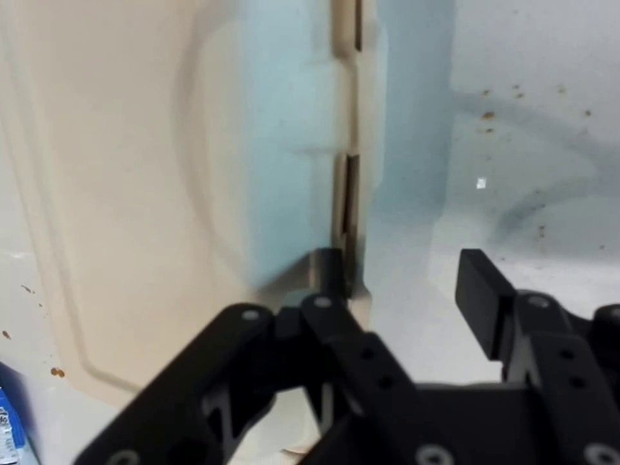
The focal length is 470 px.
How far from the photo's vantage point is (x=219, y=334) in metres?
0.110

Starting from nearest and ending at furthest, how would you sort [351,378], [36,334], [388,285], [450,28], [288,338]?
[351,378], [288,338], [450,28], [388,285], [36,334]

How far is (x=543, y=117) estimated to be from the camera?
6.42 inches

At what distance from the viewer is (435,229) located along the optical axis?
0.197m

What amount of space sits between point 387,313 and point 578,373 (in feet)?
0.442

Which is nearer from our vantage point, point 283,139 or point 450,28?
point 283,139

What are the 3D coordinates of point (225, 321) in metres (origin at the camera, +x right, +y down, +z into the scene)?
(-0.021, 0.022, 0.115)

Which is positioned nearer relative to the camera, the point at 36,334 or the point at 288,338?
the point at 288,338

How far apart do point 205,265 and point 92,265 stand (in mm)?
61

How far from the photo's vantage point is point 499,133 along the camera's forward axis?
17.2 centimetres

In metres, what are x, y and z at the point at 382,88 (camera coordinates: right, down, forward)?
(0.028, -0.057, 0.186)

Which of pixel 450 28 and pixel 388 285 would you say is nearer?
pixel 450 28

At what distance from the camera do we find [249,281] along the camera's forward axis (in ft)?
0.506

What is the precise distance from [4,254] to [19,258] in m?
0.022

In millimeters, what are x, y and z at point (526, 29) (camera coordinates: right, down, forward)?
(72, -68, 157)

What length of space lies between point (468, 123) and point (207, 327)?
0.401ft

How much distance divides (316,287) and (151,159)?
0.231 ft

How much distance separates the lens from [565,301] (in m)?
0.181

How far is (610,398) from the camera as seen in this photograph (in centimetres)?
8.3

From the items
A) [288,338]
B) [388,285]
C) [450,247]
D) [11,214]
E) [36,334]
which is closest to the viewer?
[288,338]

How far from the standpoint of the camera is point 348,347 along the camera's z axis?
98 millimetres

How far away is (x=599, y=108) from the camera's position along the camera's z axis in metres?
0.154

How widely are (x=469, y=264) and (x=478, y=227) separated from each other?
37 mm
